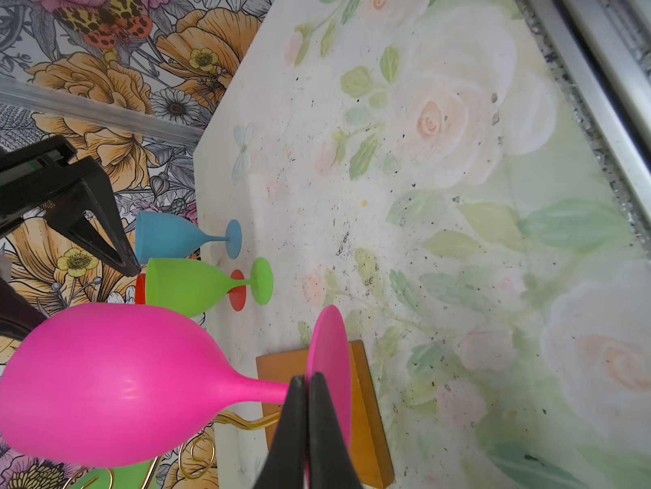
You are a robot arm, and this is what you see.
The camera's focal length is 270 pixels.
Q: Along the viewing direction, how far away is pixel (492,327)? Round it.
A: 21 cm.
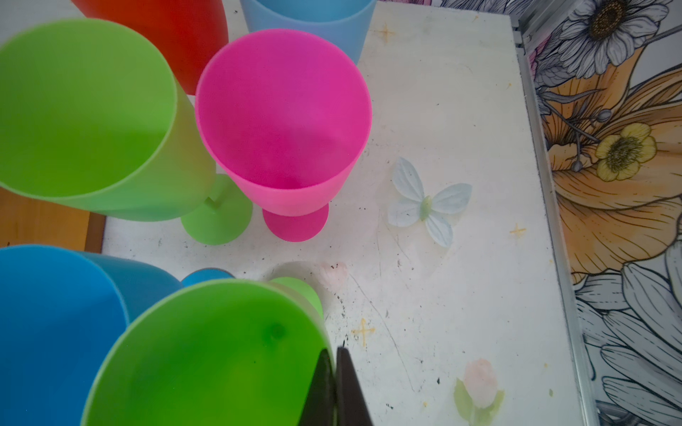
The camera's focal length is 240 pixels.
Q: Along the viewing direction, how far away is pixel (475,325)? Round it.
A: 28 cm.
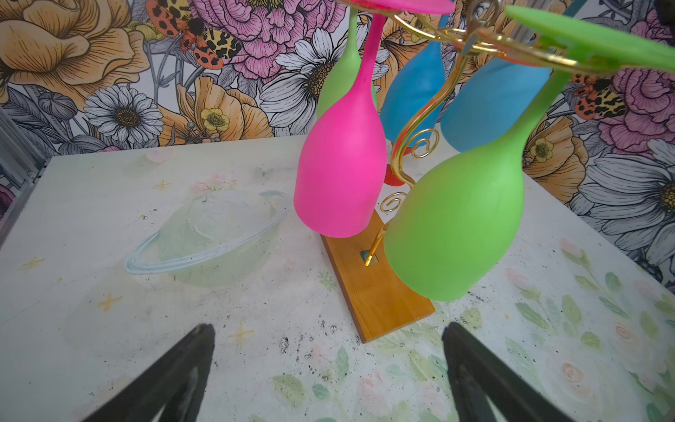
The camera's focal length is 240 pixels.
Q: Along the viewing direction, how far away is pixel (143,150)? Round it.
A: 52 cm.
